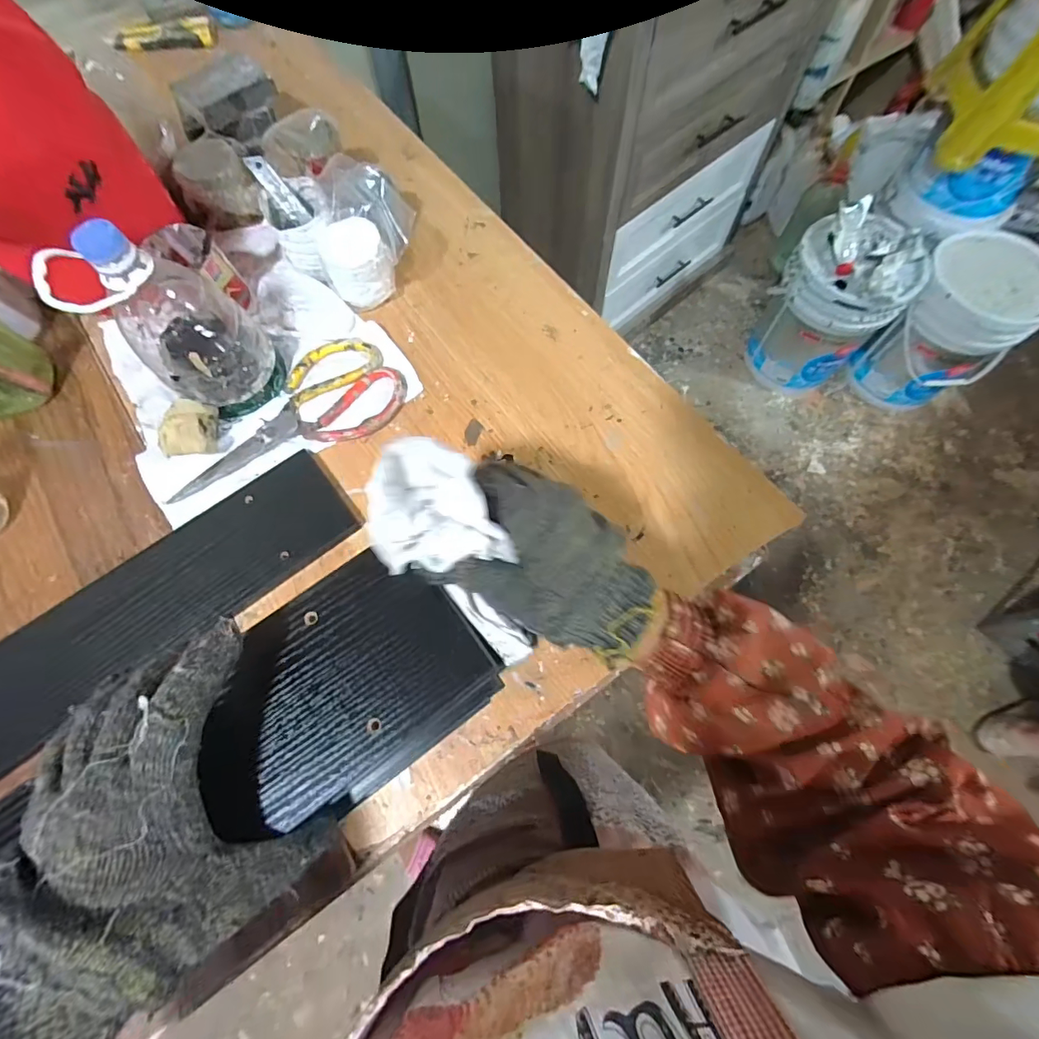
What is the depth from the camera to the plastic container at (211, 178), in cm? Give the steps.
Edges: (198, 138), (234, 228)
Actual size across the view ≈ 11.3 cm
Apparent size = √((234 − 198)² + (228 − 138)²) = 97 px
Focal length ≈ 470 px
Distance = focal length × actual size ÷ apparent size = 470 × 11.3 ÷ 97 = 54.8 cm
